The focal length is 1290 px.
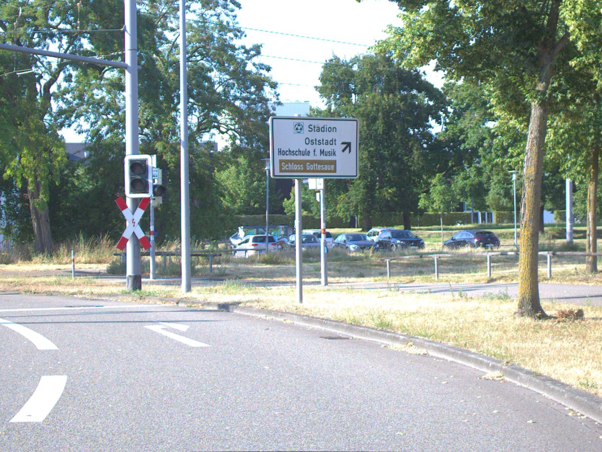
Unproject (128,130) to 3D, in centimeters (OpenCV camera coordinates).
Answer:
(-751, -414, 5606)

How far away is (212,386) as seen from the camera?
12.1 meters

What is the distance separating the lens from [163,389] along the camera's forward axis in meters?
11.8

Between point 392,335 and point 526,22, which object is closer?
point 392,335

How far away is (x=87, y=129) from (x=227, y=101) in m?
7.82

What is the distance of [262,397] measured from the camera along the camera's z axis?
444 inches

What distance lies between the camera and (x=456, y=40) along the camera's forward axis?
1870cm

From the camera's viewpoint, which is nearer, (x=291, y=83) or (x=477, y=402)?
(x=477, y=402)

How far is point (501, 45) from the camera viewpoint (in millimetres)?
19621

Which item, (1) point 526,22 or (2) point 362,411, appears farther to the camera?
(1) point 526,22

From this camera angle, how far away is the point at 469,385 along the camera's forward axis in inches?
480

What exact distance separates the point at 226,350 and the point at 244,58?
42.9 m

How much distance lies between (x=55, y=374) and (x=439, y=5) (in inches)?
333

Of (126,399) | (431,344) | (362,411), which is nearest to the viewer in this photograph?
(362,411)

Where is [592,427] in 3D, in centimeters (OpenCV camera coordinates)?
(218, 149, 965)

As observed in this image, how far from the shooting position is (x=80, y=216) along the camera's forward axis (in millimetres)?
61258

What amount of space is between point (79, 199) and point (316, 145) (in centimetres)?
3734

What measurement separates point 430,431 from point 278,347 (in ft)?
23.3

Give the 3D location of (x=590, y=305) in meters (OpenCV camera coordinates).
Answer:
(4.97, 1.35, 22.18)

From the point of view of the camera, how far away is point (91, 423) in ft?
32.3

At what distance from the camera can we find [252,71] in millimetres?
59669

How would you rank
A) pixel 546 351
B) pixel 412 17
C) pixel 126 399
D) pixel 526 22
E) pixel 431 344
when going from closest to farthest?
pixel 126 399
pixel 546 351
pixel 431 344
pixel 526 22
pixel 412 17

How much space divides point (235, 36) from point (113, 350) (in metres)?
45.0
